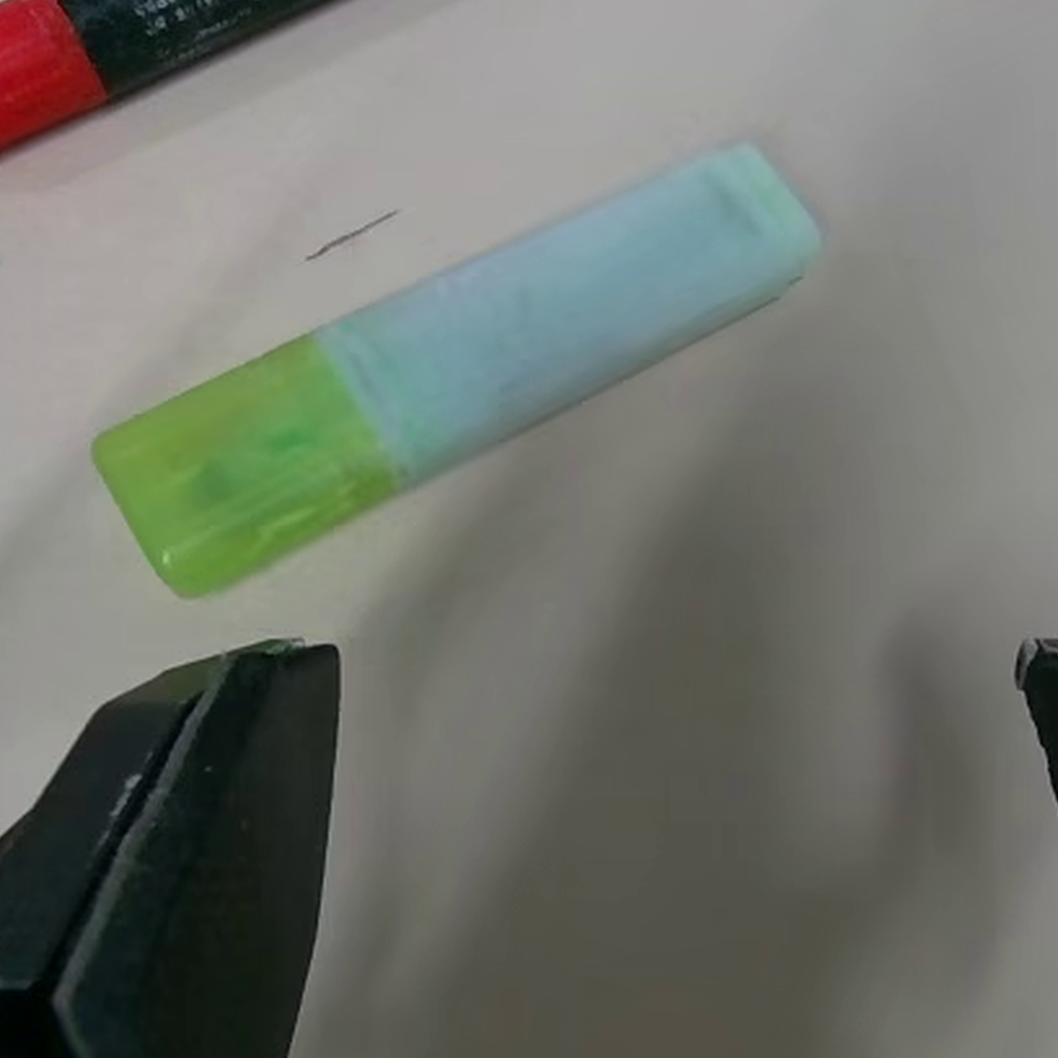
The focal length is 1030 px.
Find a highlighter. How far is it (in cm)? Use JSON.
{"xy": [456, 363], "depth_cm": 13.5}
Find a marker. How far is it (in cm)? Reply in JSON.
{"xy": [16, 63], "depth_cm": 14.5}
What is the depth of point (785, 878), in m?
0.126
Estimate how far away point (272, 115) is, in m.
0.160
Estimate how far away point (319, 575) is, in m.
0.138
